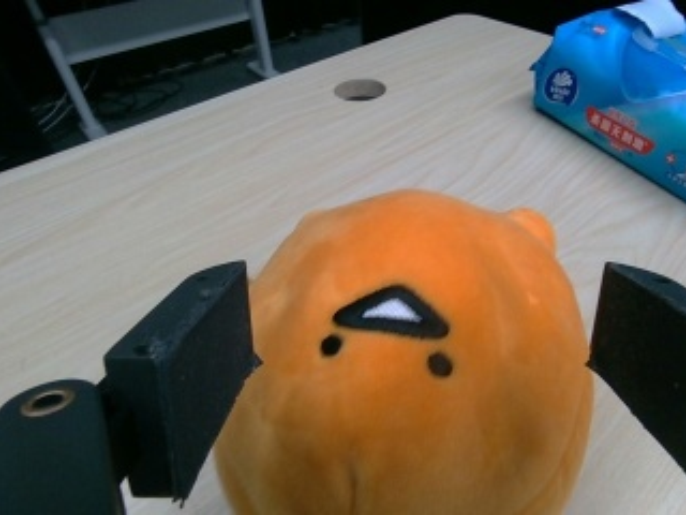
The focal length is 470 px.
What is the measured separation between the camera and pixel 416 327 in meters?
0.09

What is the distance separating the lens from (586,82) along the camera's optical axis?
1.072 feet

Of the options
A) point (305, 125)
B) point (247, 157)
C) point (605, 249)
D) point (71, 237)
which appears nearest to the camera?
point (605, 249)

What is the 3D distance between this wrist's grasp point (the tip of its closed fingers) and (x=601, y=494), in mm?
132

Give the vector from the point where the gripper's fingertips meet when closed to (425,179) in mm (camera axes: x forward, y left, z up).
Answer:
(217, -40, 62)

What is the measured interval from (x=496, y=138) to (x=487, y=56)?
167 mm

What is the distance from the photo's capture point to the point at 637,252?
261mm

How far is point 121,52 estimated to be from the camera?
182.1 centimetres

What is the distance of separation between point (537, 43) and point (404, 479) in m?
0.53

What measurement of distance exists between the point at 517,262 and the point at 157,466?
93 mm

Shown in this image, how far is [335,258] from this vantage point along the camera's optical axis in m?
0.11

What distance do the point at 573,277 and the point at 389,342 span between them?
200 millimetres

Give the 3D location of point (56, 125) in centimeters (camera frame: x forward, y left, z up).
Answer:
(178.9, 105.2, 48.8)

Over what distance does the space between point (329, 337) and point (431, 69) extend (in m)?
0.43

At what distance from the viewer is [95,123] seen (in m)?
1.68

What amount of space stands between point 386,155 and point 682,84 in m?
0.20

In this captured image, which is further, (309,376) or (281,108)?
(281,108)

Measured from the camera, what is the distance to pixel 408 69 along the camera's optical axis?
18.28 inches

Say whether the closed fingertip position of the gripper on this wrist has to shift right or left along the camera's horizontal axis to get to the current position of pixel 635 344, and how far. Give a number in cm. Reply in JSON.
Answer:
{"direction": "right", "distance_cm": 3.5}

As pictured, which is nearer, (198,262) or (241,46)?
(198,262)

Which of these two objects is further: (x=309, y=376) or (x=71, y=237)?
(x=71, y=237)

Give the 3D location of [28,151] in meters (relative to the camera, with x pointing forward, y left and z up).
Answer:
(1.375, 0.884, 0.300)

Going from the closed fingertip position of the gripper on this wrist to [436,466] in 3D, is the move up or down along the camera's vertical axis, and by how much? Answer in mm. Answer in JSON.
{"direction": "down", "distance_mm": 34}

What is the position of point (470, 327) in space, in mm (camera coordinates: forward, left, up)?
(94, -26, -14)

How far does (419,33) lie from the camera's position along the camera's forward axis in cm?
53.5

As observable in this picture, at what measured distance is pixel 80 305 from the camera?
26.7cm

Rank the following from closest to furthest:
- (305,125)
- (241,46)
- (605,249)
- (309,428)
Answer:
(309,428) < (605,249) < (305,125) < (241,46)
